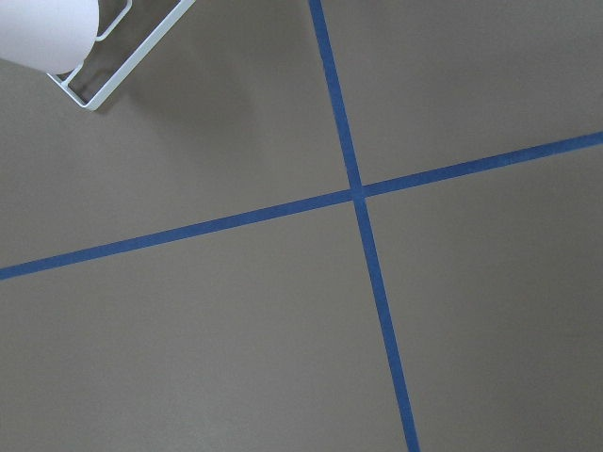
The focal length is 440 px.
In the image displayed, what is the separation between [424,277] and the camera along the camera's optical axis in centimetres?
36.1

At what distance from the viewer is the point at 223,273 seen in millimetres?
373

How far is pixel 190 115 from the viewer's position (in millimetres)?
369

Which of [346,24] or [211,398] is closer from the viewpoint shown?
[346,24]

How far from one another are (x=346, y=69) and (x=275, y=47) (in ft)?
0.20

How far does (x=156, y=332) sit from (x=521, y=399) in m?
0.31

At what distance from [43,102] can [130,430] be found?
298 millimetres

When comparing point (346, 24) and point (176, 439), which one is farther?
point (176, 439)

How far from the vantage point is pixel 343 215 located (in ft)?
1.19

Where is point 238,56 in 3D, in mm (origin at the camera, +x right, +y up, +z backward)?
(-52, 143, -364)

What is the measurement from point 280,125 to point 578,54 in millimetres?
243

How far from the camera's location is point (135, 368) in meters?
0.38

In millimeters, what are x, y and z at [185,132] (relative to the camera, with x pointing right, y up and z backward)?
(-99, 81, -370)

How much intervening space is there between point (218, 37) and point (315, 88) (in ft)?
0.30

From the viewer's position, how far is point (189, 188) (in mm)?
372

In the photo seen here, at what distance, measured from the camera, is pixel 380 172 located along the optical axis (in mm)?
360

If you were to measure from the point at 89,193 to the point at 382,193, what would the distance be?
0.25 m

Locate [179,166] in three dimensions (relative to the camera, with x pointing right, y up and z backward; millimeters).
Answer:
(-104, 53, -372)

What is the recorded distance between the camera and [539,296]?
13.98 inches

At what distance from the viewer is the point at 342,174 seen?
0.36 m
